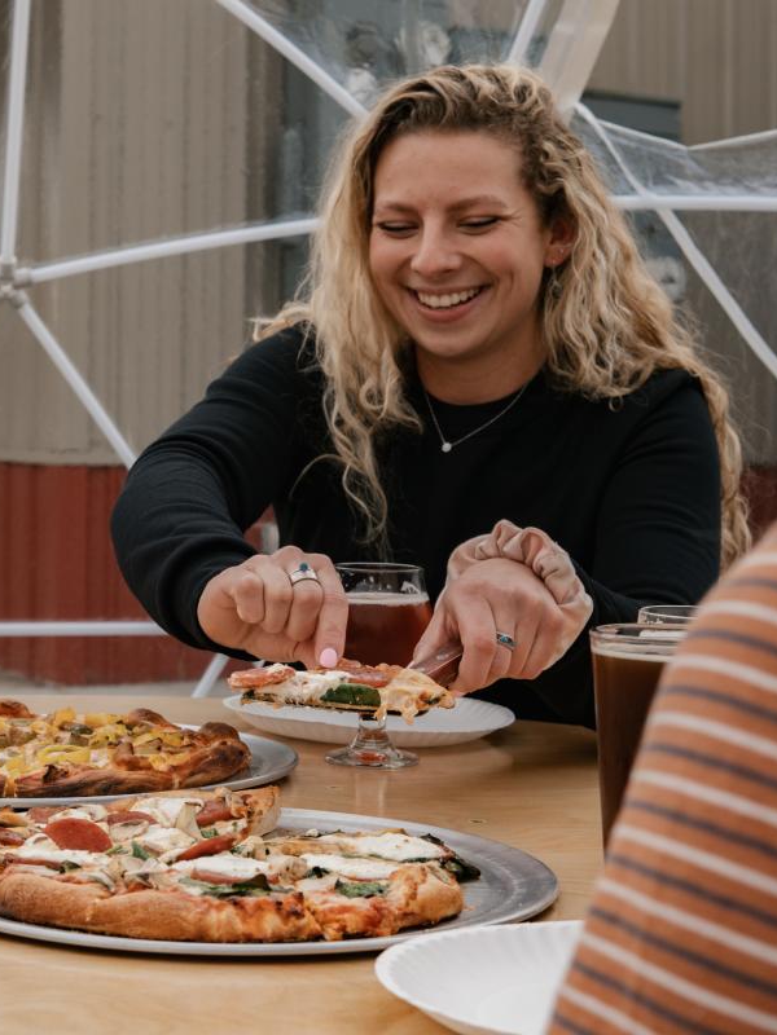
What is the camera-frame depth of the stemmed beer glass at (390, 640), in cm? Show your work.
Opposite edges: (385, 562), (374, 768)
True span parallel to the image plane ≈ 26.5 cm
Span in pixels = √((385 − 374)² + (768 − 562)²) = 206 px
Focal length ≈ 1730 px
Distance from the camera = focal length × true span ÷ span in pixels = 1730 × 26.5 ÷ 206 = 222.5 cm
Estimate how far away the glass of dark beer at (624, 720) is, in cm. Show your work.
Opposite edges: (606, 624), (606, 846)
True span parallel to the image plane ≈ 21.8 cm
Span in pixels = 846 − 624 = 222 px
Distance from the camera = focal length × true span ÷ span in pixels = 1730 × 21.8 ÷ 222 = 169.9 cm
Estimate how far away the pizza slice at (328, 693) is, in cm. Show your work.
Opposite edges: (230, 675), (457, 698)
True span parallel to the image plane ≈ 29.2 cm
Span in pixels = √((457 − 230)² + (698 − 675)²) = 228 px
Distance from the camera = focal length × true span ÷ span in pixels = 1730 × 29.2 ÷ 228 = 221.6 cm
